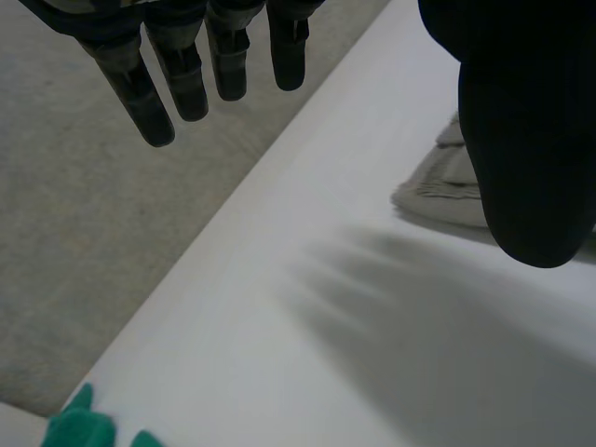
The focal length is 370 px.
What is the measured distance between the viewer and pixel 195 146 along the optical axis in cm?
63.7

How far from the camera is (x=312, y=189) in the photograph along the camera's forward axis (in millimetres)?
409

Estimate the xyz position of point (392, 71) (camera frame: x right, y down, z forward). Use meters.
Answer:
(0.120, -0.199, 0.466)

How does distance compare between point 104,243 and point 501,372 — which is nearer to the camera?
point 501,372

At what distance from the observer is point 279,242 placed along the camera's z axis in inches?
15.02

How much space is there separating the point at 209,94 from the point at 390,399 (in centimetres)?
58.8

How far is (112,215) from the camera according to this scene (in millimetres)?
598

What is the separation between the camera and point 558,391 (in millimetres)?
134

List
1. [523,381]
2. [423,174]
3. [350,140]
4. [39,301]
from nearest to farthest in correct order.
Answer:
[523,381] < [423,174] < [350,140] < [39,301]

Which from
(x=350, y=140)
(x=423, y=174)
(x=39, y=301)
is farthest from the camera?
(x=39, y=301)

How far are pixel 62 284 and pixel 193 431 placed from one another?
1.417 feet

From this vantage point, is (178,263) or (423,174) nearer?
(423,174)

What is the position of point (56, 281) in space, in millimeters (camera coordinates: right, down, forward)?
(-387, 88, 578)

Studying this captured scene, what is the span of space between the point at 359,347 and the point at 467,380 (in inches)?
2.65

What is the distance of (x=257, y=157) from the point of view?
2.251ft

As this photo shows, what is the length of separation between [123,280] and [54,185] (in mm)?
184

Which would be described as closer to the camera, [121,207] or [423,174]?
[423,174]

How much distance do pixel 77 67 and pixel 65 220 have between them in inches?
9.21

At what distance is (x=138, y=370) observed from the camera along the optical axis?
0.44m

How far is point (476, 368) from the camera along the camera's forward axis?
0.521 ft

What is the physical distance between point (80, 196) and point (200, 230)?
197 mm

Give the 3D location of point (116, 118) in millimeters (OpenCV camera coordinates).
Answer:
(-290, -172, 579)

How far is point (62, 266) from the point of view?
1.898ft
